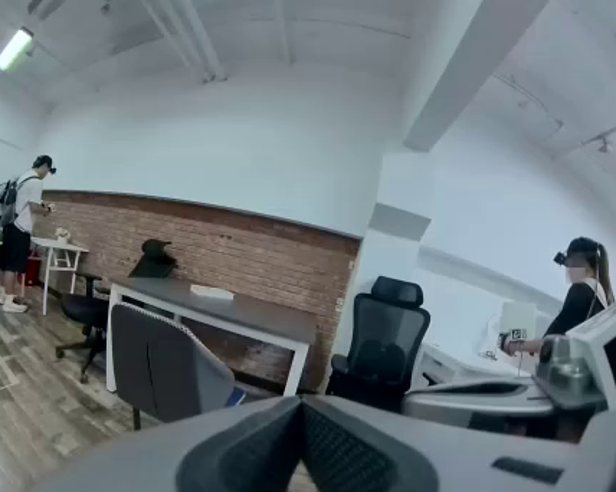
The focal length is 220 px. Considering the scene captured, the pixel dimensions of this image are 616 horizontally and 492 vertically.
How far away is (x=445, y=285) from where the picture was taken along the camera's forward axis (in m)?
1.588

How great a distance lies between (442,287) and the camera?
158.8 centimetres

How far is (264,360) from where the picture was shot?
156.7 centimetres

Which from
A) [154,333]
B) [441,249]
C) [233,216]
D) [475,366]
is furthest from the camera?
[233,216]

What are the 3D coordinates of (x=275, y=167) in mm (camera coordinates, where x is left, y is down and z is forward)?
(250, -629, 1715)

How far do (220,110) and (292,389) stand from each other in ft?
7.582

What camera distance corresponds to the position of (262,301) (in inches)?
61.68

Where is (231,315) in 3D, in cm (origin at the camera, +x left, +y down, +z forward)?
(35.5, 31.3, 91.8)

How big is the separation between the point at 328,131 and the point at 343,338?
1633mm

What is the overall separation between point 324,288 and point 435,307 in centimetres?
91.7

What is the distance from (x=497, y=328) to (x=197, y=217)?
279.9 cm

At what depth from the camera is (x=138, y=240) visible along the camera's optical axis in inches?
70.70

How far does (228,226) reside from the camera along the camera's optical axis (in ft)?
5.815

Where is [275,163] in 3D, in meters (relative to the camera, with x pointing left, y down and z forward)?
(0.251, -0.668, 1.722)

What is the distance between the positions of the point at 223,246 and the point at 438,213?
1.739m

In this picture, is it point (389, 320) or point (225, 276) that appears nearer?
point (389, 320)

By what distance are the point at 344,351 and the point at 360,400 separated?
51.1 cm

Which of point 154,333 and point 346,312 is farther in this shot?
point 346,312

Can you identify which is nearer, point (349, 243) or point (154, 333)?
point (154, 333)

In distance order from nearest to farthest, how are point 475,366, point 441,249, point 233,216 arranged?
point 475,366 < point 441,249 < point 233,216

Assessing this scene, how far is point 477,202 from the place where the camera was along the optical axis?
5.264 ft

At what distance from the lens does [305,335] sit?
2.964ft

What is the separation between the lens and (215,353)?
1582 mm
